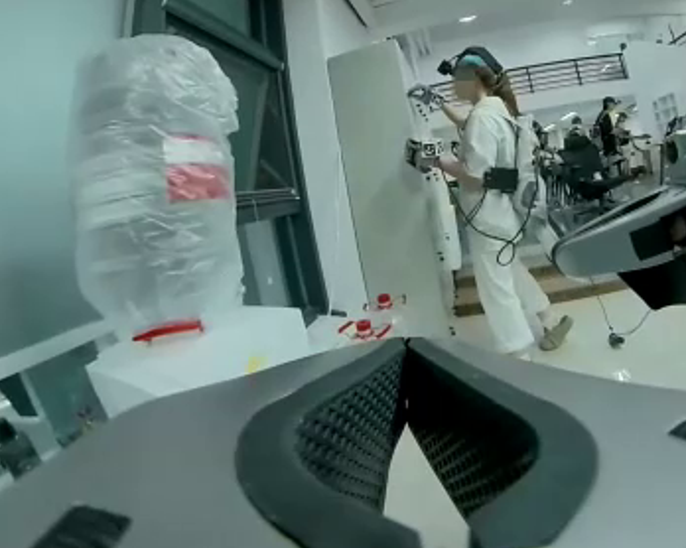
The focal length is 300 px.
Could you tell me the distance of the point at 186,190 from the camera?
44.3cm

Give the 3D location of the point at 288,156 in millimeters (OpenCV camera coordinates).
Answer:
(-346, -690, 1716)

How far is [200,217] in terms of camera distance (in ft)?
1.542

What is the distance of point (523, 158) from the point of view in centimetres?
114.9

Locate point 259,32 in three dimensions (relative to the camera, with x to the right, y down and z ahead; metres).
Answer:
(-0.644, -1.557, 1.585)

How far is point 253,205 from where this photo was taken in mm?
1422

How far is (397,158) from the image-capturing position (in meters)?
1.513

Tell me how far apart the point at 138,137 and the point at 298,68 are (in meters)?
1.638

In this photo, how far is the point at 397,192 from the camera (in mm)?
1566

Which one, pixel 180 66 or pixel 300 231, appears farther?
pixel 300 231

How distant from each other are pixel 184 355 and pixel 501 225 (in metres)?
1.302

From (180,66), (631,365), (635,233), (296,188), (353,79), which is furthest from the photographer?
(296,188)

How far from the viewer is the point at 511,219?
1.249 metres

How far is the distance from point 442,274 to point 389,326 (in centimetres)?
60.4

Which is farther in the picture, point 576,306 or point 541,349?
point 576,306

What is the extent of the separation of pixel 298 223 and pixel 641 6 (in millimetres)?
4654

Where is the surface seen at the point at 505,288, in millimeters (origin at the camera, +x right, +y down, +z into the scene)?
(788, 103, 1351)

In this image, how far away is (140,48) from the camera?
0.344m

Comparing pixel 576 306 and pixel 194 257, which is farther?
pixel 576 306

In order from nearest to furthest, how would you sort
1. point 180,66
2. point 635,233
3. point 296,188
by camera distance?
point 635,233 → point 180,66 → point 296,188

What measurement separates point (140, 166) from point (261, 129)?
1.547m

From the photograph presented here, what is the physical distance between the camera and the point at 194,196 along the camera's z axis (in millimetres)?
457

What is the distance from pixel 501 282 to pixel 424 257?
1.447ft
